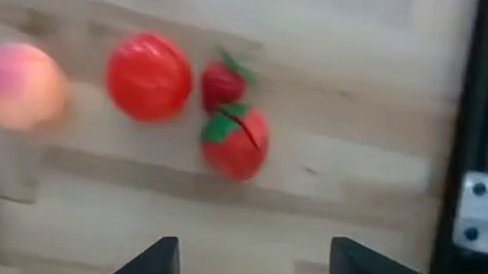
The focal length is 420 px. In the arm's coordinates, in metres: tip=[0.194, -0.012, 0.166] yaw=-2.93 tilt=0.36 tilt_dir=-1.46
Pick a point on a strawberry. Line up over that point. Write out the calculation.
Strawberry: pixel (225, 80)
Spot straight below the gripper: (230, 210)
Offset right in the image ≈ -0.004 m
Offset up in the image ≈ 0.084 m
Image right, in the arm's axes = (cos(yaw), sin(yaw)) = (cos(-2.93), sin(-2.93)) = (-0.978, -0.210)
Image up, in the arm's axes = (-sin(yaw), cos(yaw)) = (0.210, -0.978)
Move = offset right × image right + offset up × image up = -0.004 × (-0.978, -0.210) + 0.084 × (0.210, -0.978) = (0.022, -0.081) m
New position = tip + move = (0.194, -0.012) + (0.022, -0.081) = (0.216, -0.093) m
Length of the move = √(0.022² + (-0.081)²) = 0.084 m
Lined up before the move (within 0.02 m)? 0.084 ≥ 0.02, so no
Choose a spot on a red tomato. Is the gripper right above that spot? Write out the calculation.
Red tomato: pixel (148, 67)
Spot straight below the gripper: (230, 210)
Offset right in the image ≈ -0.051 m
Offset up in the image ≈ 0.089 m
Image right, in the arm's axes = (cos(yaw), sin(yaw)) = (cos(-2.93), sin(-2.93)) = (-0.978, -0.210)
Image up, in the arm's axes = (-sin(yaw), cos(yaw)) = (0.210, -0.978)
Move = offset right × image right + offset up × image up = -0.051 × (-0.978, -0.210) + 0.089 × (0.210, -0.978) = (0.069, -0.076) m
New position = tip + move = (0.194, -0.012) + (0.069, -0.076) = (0.263, -0.088) m
Length of the move = √(0.069² + (-0.076)²) = 0.103 m
Lined up (within 0.02 m)? 0.103 ≥ 0.02, so no
